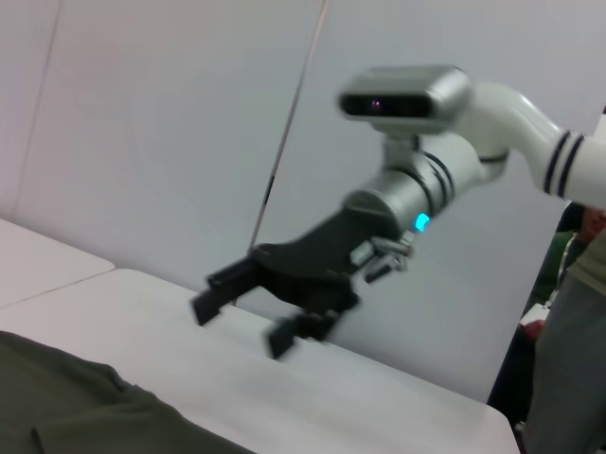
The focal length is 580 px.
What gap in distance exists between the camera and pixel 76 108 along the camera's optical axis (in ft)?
2.86

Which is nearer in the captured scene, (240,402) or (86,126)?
(240,402)

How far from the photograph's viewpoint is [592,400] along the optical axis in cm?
105.4

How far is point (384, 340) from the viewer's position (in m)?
0.82

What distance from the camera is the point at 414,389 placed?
2.478 ft

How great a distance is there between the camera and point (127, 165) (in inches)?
34.16

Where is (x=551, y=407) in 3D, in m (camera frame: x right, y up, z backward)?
(0.483, -0.336, -1.105)

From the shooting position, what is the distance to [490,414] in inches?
29.79

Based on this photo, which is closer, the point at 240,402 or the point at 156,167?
the point at 240,402

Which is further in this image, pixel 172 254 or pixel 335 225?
pixel 172 254

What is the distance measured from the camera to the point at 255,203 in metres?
0.83

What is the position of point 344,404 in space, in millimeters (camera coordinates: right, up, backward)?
(53, -196, -650)

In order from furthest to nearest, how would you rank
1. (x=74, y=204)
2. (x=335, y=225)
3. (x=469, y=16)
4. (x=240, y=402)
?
(x=74, y=204), (x=469, y=16), (x=240, y=402), (x=335, y=225)

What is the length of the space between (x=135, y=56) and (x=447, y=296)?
56.0cm

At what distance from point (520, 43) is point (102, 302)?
617mm

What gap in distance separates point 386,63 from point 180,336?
441 mm

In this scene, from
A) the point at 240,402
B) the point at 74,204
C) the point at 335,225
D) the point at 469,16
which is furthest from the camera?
the point at 74,204

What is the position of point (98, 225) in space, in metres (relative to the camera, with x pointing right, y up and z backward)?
(-0.305, 0.007, -0.891)

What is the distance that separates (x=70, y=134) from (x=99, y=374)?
0.48 m

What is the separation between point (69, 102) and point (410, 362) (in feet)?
2.07

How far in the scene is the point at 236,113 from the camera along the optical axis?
0.82 m

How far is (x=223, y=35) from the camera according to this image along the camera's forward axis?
0.81 m

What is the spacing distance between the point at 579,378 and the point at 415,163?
79.0 centimetres
